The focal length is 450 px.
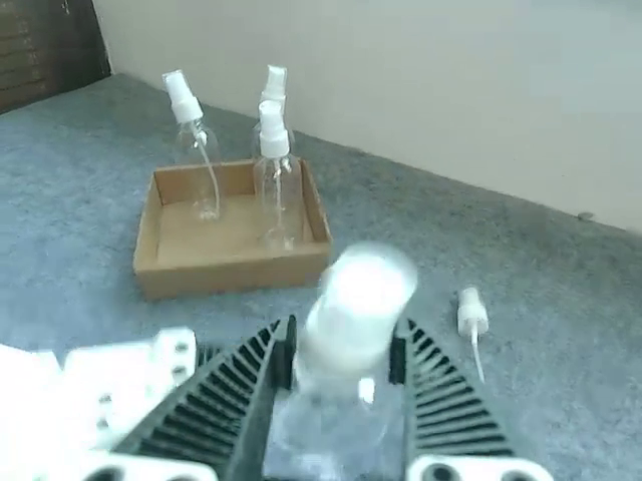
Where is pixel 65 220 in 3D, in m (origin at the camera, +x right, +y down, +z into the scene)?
(-0.245, -0.019, 0.417)

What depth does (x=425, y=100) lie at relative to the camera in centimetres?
49.5

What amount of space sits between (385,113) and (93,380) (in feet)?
1.49

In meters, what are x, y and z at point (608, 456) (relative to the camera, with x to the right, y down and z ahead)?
(0.170, 0.133, 0.278)

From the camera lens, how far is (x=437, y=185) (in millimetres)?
477

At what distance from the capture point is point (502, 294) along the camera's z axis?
0.37 meters

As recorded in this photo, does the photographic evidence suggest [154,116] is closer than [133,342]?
No

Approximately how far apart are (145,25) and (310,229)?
1.502 ft

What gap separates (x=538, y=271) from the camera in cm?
39.0

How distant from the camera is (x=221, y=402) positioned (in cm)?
9.2

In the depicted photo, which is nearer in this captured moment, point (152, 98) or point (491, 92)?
point (491, 92)

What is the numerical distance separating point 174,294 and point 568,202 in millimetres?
394

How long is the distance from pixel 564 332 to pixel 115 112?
549 millimetres

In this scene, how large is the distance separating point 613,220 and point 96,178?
1.719ft

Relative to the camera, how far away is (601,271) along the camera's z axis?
1.294 feet

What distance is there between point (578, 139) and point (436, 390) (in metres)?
0.42

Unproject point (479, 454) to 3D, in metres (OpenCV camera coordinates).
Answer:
(0.027, 0.038, 0.082)

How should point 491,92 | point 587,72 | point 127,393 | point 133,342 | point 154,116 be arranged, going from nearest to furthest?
point 127,393
point 133,342
point 587,72
point 491,92
point 154,116

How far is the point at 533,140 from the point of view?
1.505 feet

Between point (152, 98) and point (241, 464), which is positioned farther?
point (152, 98)

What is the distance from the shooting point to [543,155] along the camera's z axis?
461 mm

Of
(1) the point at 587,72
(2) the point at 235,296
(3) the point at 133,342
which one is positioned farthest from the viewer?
(1) the point at 587,72

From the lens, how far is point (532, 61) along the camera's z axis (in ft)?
1.37
